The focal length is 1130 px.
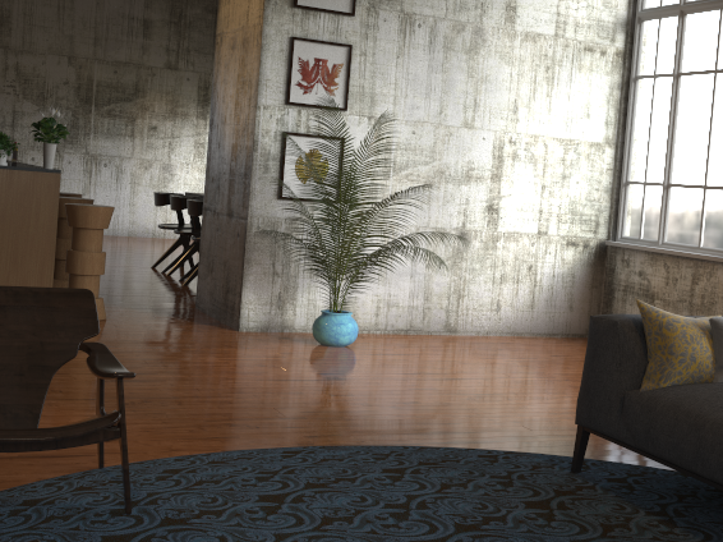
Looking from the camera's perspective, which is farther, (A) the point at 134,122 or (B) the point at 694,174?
(A) the point at 134,122

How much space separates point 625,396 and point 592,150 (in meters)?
6.04

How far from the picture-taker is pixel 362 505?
4.90 meters

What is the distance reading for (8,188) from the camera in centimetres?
877

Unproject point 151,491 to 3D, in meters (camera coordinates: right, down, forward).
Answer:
(-0.88, 0.93, 4.91)

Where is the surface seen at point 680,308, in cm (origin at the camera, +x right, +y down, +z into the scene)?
(288, 34, 1006)

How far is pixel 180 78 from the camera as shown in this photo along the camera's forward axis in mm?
20586

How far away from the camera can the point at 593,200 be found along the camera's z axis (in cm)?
1102

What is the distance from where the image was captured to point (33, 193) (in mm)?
8849

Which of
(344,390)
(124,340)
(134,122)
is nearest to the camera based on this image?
(344,390)

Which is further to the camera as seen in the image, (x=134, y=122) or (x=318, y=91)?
(x=134, y=122)

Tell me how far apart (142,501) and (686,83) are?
7193 mm

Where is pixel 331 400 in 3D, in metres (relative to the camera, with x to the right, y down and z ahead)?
(-0.18, 0.80, 7.12)

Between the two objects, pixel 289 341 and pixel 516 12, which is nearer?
pixel 289 341

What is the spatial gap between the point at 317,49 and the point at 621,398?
17.6ft

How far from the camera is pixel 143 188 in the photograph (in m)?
20.6

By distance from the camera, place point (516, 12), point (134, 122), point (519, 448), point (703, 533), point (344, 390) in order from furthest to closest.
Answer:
1. point (134, 122)
2. point (516, 12)
3. point (344, 390)
4. point (519, 448)
5. point (703, 533)

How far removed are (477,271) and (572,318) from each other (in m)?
1.20

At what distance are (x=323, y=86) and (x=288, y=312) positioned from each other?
199 cm

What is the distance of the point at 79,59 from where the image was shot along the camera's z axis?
784 inches

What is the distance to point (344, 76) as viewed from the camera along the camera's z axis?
9900 mm

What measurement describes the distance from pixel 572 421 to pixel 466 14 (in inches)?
184

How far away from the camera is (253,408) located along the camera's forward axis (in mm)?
6740
